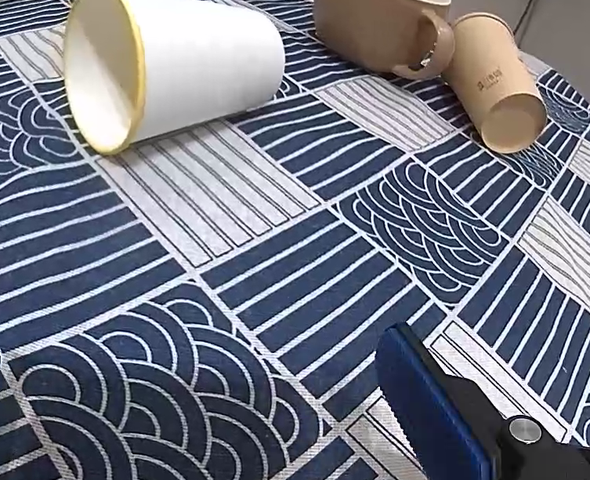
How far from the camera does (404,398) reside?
0.354ft

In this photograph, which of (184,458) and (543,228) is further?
(543,228)

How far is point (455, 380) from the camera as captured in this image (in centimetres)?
9.7

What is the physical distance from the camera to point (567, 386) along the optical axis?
0.18m

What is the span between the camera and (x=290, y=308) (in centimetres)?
17.1

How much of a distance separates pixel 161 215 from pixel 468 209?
6.25 inches

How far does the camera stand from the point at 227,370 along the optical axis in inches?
5.80

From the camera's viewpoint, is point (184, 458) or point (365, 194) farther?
point (365, 194)

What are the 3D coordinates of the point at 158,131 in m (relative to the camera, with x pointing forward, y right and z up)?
(0.190, -0.056, 0.045)

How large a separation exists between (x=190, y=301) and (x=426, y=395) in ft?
0.30

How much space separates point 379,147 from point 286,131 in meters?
0.05

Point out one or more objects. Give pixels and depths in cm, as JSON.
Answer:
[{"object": "beige mug", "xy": [378, 13], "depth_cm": 28.9}, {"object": "brown paper cup", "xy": [491, 89], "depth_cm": 27.9}, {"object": "yellow-rimmed cup", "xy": [175, 66], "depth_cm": 17.2}, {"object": "blue patterned tablecloth", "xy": [182, 224], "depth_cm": 18.4}]

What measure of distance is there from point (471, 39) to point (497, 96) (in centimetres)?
5.5

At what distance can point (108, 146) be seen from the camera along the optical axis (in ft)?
0.64

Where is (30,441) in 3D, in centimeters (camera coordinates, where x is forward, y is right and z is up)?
(11.0, -6.9, -5.8)

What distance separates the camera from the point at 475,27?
303 mm

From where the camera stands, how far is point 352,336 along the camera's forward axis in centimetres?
17.0
